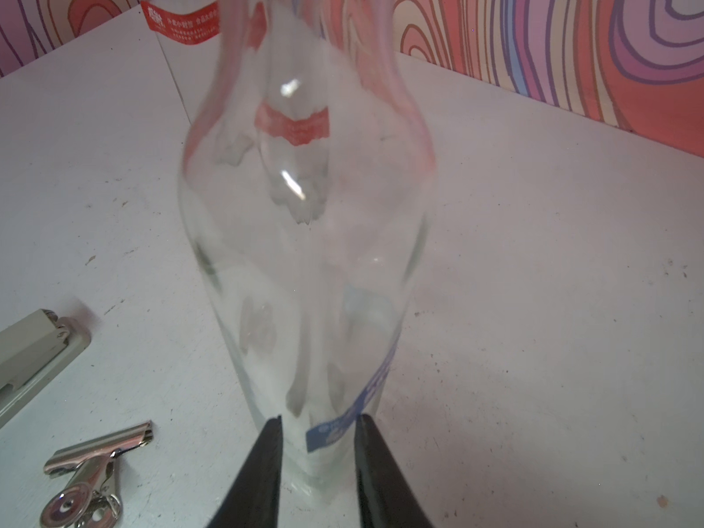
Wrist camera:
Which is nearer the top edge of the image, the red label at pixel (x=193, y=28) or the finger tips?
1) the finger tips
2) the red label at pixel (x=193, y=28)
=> 2)
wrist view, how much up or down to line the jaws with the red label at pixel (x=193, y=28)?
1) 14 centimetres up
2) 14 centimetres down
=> 1)
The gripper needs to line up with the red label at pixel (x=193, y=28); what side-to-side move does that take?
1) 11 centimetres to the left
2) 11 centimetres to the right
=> 1)
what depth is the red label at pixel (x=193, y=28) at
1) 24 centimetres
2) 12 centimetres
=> 1)
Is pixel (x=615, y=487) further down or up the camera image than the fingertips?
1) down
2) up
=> 1)
